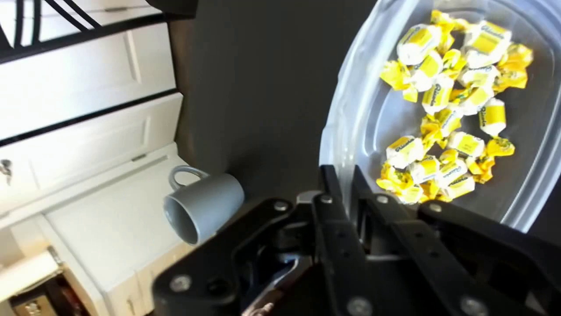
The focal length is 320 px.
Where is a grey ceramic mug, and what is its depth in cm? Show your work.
Position in the image: (210, 204)
Endpoints: (164, 200), (234, 214)
Size in the image = √((234 − 164)² + (214 − 200)²) = 71 px
Actual size ≈ 11.6 cm
Depth = focal length × actual size / size in the image = 320 × 11.6 / 71 = 52.3 cm
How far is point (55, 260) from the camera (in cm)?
161.1
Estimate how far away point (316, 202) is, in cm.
12.7
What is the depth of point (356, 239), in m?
0.096
